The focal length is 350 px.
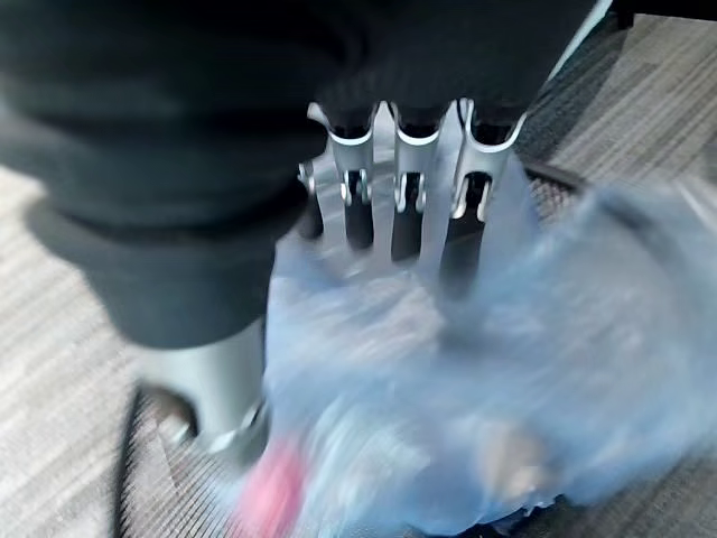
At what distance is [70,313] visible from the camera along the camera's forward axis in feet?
1.82

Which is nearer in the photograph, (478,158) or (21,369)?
(478,158)

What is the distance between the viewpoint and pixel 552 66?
0.07m

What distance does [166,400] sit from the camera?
81 millimetres

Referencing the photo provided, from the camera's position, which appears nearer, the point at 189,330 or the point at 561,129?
the point at 189,330

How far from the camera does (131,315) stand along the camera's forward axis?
0.222 feet

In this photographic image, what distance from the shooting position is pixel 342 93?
0.06 metres

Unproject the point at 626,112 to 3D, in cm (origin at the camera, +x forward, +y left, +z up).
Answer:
(43.5, -35.1, 21.4)

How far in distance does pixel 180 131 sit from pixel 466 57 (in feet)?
0.16

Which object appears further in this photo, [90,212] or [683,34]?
[683,34]

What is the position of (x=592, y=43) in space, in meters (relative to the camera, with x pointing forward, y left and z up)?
(0.522, -0.370, 0.362)

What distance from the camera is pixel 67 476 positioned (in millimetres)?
380

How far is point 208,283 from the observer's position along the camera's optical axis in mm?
63

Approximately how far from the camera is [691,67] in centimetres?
45.1

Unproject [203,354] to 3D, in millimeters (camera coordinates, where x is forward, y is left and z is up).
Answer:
(78, 31, -15)

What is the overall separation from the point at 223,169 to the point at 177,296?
1.02 inches

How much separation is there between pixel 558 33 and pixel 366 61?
0.03 m

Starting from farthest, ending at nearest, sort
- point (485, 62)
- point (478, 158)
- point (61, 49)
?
point (478, 158)
point (485, 62)
point (61, 49)

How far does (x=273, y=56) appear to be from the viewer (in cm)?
4.9

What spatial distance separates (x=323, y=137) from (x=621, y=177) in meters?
0.44

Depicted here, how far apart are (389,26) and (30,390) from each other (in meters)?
0.64

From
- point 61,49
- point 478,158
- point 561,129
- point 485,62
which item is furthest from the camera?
point 561,129

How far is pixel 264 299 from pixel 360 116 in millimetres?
94
